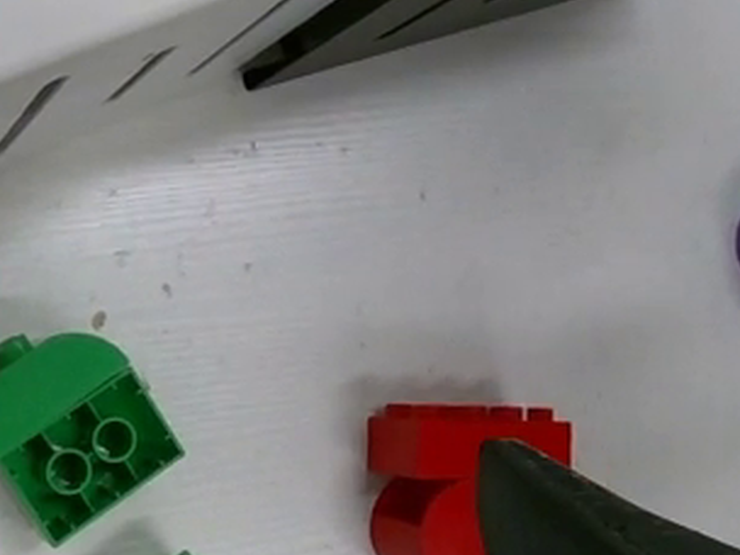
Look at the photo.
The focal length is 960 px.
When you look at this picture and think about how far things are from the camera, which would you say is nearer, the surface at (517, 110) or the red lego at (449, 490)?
the red lego at (449, 490)
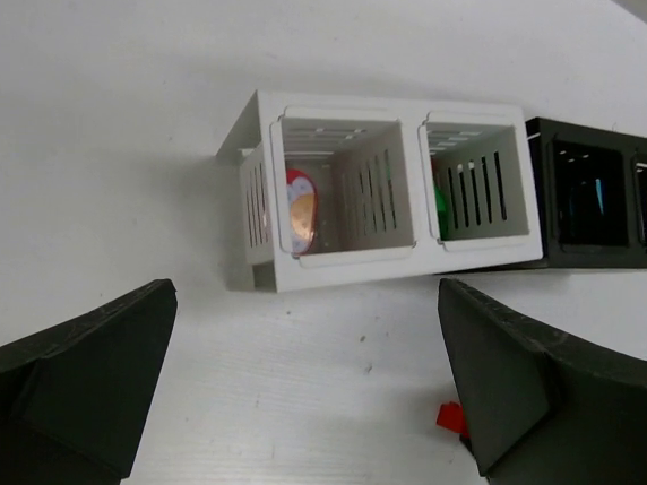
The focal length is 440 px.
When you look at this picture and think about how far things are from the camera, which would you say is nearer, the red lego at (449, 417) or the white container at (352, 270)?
the white container
